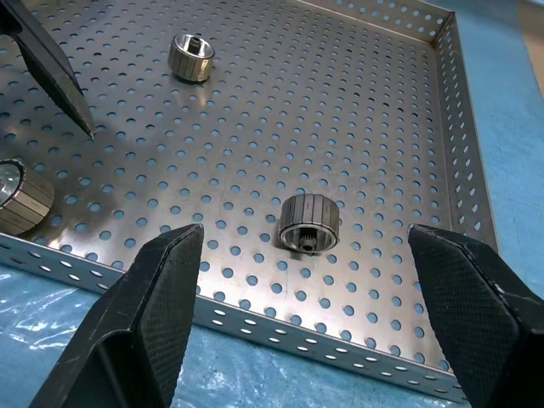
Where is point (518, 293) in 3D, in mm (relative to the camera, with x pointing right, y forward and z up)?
(49, 63, -17)

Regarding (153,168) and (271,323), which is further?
(153,168)

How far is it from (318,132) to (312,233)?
4.35 inches

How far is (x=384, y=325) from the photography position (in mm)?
192

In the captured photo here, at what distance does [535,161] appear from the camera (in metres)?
0.306

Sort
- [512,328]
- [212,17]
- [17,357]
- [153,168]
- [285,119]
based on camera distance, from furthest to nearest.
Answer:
[212,17]
[285,119]
[153,168]
[17,357]
[512,328]

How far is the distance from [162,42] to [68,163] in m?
0.157

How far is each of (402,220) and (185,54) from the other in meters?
0.205

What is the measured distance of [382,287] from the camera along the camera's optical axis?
0.204m

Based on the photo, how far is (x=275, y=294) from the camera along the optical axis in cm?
18.8

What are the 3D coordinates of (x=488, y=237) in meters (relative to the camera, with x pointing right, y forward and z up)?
(0.140, 0.207, -0.020)

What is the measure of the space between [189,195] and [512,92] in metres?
0.386

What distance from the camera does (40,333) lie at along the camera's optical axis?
0.155 metres

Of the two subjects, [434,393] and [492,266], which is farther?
[434,393]

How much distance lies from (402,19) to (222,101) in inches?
10.77

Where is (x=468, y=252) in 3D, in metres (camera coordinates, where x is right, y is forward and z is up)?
(0.047, 0.075, -0.011)

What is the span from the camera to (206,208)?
0.209 meters

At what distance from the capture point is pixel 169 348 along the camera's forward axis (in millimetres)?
71

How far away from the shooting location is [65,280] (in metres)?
0.165

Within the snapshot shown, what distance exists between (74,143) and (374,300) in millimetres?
215

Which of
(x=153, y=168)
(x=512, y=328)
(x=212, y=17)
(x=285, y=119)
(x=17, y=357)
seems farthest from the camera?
(x=212, y=17)

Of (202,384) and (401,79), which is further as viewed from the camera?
(401,79)

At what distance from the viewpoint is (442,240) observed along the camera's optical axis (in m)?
0.084
